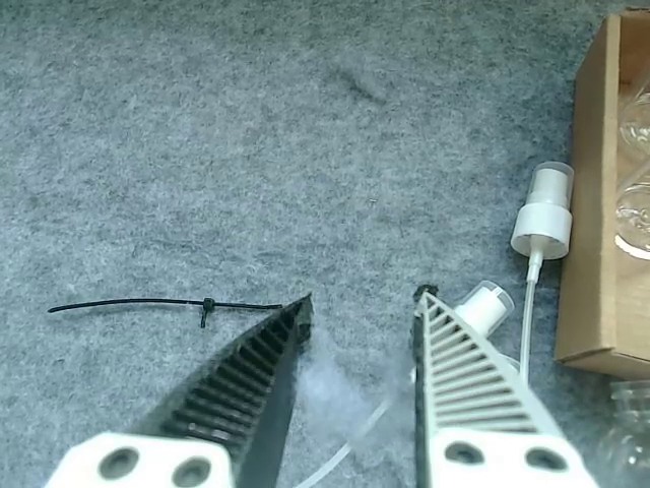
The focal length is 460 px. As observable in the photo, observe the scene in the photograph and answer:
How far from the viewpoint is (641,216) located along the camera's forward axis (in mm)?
210

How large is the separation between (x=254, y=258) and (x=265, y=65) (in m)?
0.115

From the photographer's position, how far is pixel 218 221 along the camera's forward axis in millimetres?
230

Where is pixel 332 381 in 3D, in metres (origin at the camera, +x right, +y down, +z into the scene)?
(0.003, 0.060, 0.198)

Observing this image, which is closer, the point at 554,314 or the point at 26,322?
the point at 554,314

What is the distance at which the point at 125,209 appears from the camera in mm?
237

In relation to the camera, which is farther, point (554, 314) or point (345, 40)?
point (345, 40)

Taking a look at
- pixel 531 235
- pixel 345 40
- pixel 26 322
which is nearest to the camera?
pixel 531 235

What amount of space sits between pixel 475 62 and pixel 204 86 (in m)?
0.150

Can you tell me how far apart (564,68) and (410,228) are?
12.2 cm

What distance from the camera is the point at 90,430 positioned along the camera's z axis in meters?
0.201

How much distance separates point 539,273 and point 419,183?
0.225 feet

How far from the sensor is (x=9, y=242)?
0.776 ft

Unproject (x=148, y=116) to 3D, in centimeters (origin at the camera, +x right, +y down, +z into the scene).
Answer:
(-9.8, -7.0, 25.6)

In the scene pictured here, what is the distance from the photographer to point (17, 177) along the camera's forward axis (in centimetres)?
25.0

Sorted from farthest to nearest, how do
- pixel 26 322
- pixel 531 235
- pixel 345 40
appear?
pixel 345 40 → pixel 26 322 → pixel 531 235

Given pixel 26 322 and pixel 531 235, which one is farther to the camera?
pixel 26 322

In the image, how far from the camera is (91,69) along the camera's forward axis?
271 millimetres

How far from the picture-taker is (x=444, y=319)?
0.112 meters

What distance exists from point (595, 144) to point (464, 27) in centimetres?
10.9

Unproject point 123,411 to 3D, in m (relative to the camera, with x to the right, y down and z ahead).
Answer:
(-0.089, 0.074, 0.203)

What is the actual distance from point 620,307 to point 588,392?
3.9 cm

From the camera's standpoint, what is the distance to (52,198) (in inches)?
9.58
